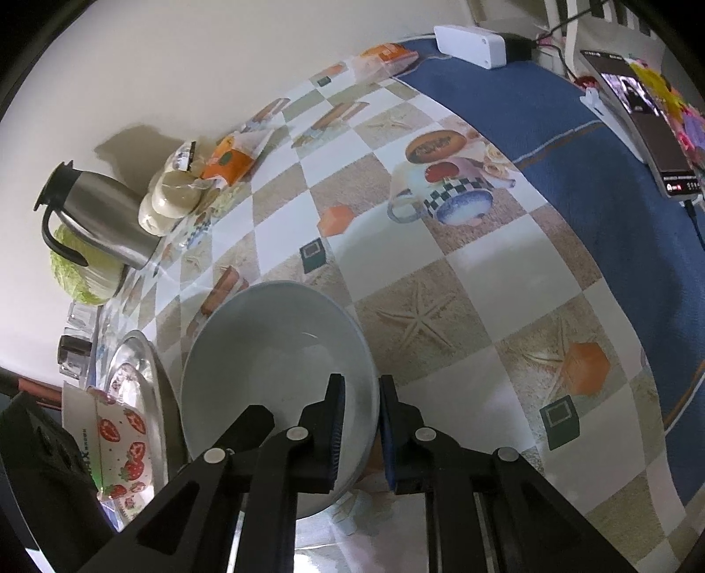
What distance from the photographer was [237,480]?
0.195 feet

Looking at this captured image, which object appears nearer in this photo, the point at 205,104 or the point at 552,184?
the point at 552,184

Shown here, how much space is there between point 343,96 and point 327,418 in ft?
1.220

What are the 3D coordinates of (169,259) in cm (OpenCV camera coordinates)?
(-27.4, -7.5, 32.1)

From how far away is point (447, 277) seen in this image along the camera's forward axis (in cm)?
15.6

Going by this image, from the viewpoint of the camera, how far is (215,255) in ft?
0.873

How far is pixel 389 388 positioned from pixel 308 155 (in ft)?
0.837

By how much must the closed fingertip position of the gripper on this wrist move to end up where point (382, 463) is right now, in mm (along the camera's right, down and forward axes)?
(14, 51, 9)

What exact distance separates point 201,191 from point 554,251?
443 millimetres

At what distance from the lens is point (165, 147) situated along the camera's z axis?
344mm

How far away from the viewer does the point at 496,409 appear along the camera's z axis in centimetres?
12.3

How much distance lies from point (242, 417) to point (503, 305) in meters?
0.156

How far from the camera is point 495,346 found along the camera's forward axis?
5.25 inches

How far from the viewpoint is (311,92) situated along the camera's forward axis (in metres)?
0.317

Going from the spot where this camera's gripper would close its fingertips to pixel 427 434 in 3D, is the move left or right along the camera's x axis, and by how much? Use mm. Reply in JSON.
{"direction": "right", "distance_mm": 20}

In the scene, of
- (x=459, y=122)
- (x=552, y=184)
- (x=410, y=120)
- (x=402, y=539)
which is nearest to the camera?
(x=402, y=539)

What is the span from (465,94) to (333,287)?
24.3 cm

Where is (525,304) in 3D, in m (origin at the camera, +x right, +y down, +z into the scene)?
(0.095, -0.004, 0.132)

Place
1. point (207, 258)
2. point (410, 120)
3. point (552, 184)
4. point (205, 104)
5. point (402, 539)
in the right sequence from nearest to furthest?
point (402, 539) < point (552, 184) < point (410, 120) < point (207, 258) < point (205, 104)

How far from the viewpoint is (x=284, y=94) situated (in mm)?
346

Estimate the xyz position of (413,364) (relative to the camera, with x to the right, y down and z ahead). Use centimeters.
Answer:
(3.2, 3.0, 15.0)

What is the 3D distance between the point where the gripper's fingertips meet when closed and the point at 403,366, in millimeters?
35

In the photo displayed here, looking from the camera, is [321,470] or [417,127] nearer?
[321,470]

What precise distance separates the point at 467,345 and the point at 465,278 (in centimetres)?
4.0

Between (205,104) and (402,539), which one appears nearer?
(402,539)

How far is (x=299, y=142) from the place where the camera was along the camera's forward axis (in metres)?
0.272

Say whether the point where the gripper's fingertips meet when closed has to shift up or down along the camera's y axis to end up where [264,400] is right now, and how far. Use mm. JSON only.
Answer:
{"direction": "down", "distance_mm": 19}
